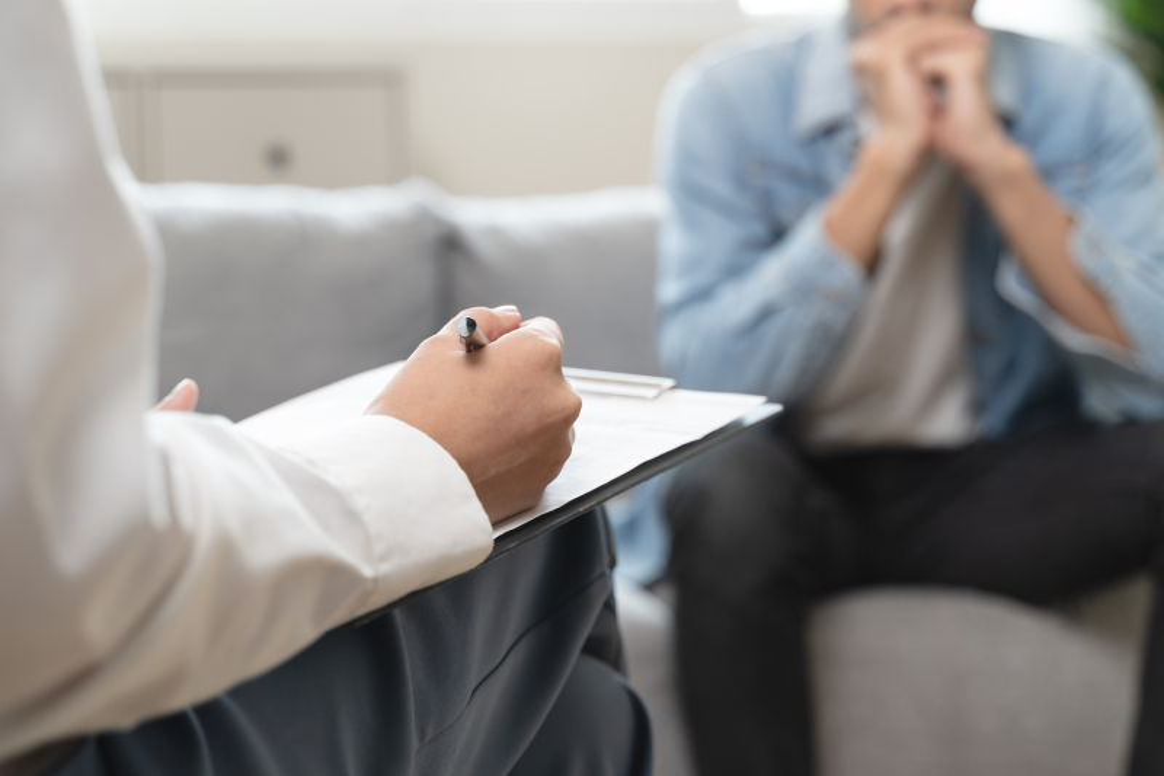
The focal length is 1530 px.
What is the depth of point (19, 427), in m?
0.564
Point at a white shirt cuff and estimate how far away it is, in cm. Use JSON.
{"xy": [402, 501], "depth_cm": 68.6}
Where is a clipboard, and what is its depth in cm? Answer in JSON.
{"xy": [603, 497], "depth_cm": 76.6}
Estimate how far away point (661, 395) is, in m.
0.921
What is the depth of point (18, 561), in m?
0.571
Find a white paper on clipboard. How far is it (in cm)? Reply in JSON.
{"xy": [597, 430], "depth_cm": 86.9}
